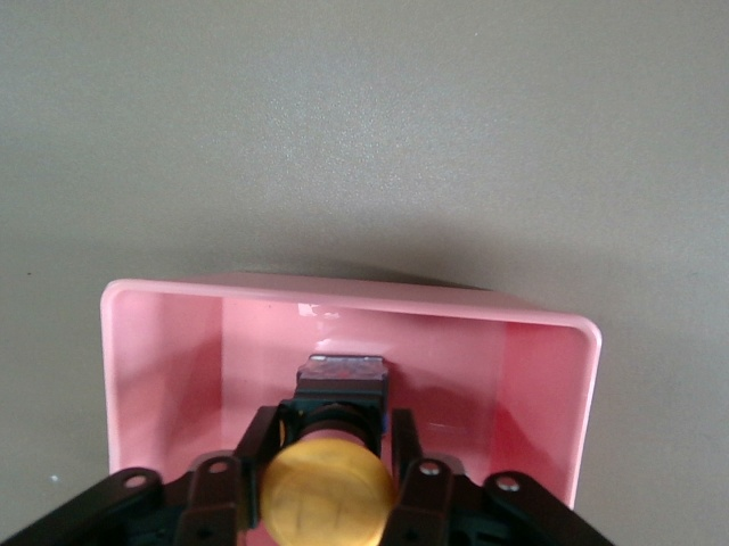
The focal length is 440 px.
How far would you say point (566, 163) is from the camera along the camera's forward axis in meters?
0.183

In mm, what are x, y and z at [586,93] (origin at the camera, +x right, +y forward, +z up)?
(89, 179, 74)

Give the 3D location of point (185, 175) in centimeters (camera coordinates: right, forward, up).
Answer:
(-8.1, 19.6, 4.4)

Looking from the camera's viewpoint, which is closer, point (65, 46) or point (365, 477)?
point (365, 477)

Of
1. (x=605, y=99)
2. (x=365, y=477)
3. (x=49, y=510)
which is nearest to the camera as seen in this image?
(x=365, y=477)

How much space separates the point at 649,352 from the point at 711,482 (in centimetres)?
7.0

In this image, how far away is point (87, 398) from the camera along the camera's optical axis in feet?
0.711

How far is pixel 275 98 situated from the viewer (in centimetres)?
18.8

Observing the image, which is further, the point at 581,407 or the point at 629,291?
the point at 629,291

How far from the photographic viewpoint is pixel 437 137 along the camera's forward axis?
185 millimetres

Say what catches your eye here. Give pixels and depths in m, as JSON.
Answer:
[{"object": "pink box", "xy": [535, 375], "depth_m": 0.166}, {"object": "yellow cap", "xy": [328, 490], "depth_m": 0.125}]

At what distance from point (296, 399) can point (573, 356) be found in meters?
0.095

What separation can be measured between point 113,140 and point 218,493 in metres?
0.164

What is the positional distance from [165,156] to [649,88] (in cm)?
20.6

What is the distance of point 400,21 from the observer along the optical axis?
179 mm

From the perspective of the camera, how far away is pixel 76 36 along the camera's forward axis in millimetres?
190

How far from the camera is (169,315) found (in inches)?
6.25

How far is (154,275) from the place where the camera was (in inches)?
8.03
